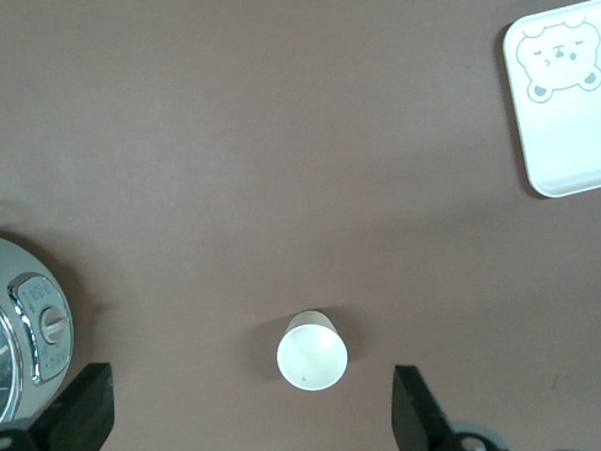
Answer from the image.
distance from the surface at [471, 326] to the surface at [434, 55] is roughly 343 millimetres
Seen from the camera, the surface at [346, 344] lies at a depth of 618 millimetres.
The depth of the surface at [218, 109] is 576 millimetres.
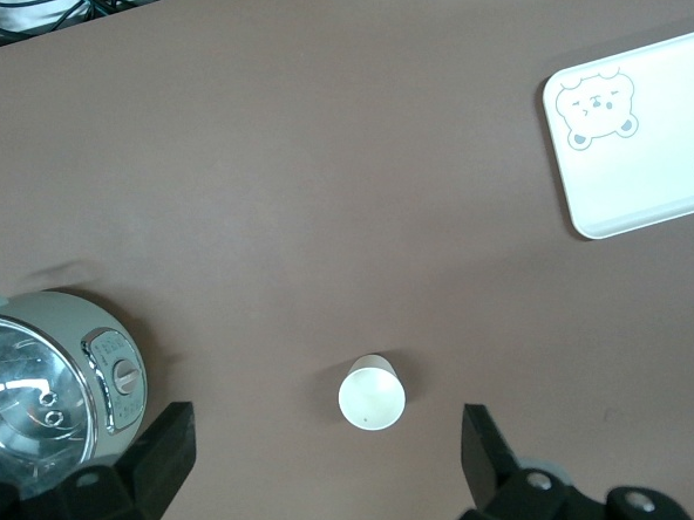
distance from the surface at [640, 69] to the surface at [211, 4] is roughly 553 millimetres
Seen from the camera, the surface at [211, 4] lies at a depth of 575 millimetres.
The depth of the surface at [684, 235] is 585 millimetres.
